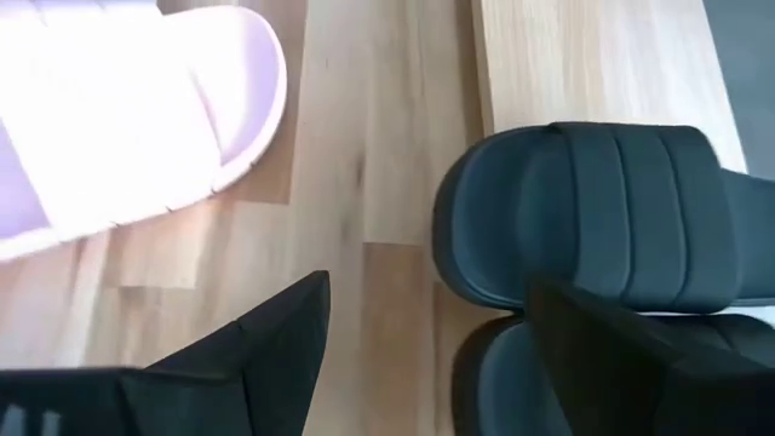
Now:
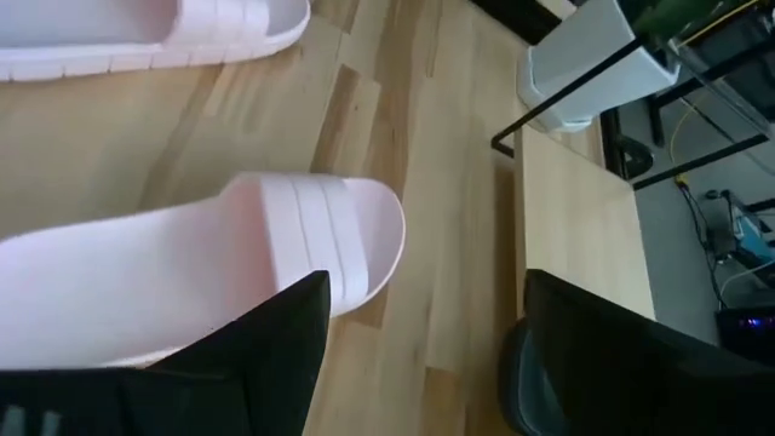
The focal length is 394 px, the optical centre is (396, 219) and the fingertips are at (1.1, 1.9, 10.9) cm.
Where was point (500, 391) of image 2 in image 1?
[435, 249]
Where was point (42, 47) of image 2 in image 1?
out of view
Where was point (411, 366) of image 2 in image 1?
[340, 244]
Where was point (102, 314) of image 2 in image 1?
out of view
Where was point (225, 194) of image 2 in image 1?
out of view
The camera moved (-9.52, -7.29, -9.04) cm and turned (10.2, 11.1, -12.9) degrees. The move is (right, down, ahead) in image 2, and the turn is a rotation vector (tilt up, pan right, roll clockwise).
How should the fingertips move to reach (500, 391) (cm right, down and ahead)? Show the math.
In image 1: (435, 249)
Lens distortion: small
Corrected for the turn = (435, 249) rotated by (-10.2, -11.1, 12.9) degrees = (343, 321)
Shift in x = 343 - 500 = -157 px
Pixels from centre = 343 - 396 = -53 px
Depth = (focal length * move right - pixels from centre * move ahead) / shift = (394 * (-9.52) - (-53) * (-9.04)) / (-157) = (-3750.88 - 479.12) / (-157) = -4230 / (-157) = 26.9 cm
Right of the camera: about 7.2 cm
Down from the camera: about 11.9 cm
Offset = (right, down, depth) - fingertips = (7.2, 11.9, 26.9) - (1.1, 1.9, 10.9) = (6.1, 10.0, 16.0) cm
Between the fingers? no
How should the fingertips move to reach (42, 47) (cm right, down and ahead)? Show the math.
In image 1: out of view, so can't triangulate
Depth: about 22.4 cm
Right of the camera: about -20.4 cm
Down from the camera: about -9.9 cm
Offset = (right, down, depth) - fingertips = (-20.4, -9.9, 22.4) - (1.1, 1.9, 10.9) = (-21.5, -11.8, 11.5) cm
Between the fingers? no
